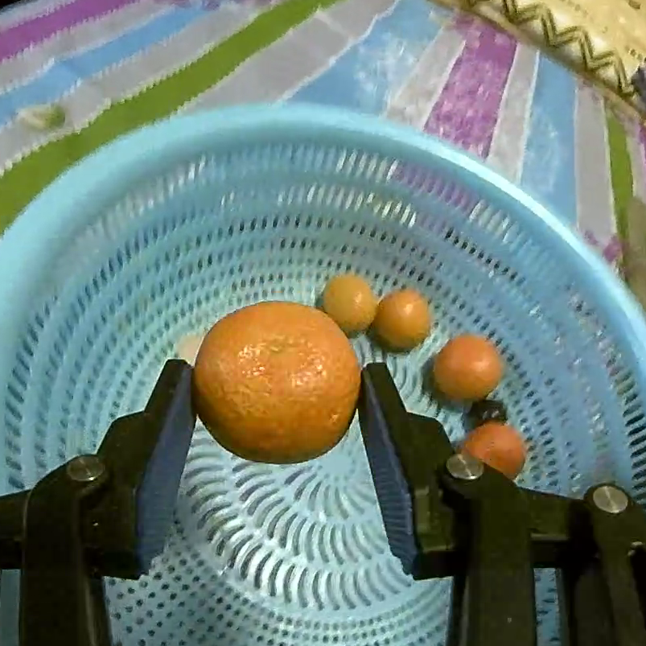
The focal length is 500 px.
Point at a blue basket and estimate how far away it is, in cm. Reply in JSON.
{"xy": [277, 630], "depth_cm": 19.1}
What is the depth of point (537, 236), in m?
0.280
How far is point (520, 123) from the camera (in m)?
0.527
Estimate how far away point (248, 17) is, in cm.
52.1
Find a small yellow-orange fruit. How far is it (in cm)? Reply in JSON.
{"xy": [402, 322], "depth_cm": 30.3}
